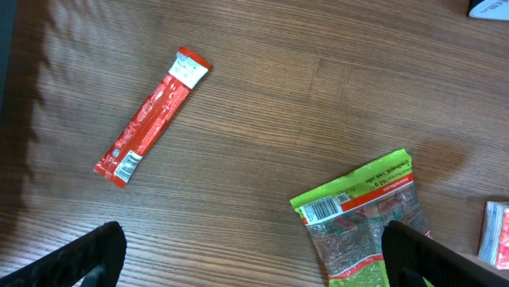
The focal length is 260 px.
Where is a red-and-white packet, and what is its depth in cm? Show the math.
Location: (115, 167)
Edge pixels: (108, 178), (197, 53)
Size in pixels = √((197 − 108)² + (178 − 53)²) = 153 px
Actual size ≈ 15.3 cm
Distance from the camera = focal length × actual size / size in pixels = 260 × 15.3 / 153 = 26.0 cm
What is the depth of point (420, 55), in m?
0.282
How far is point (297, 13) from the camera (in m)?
0.263
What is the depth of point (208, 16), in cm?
25.4
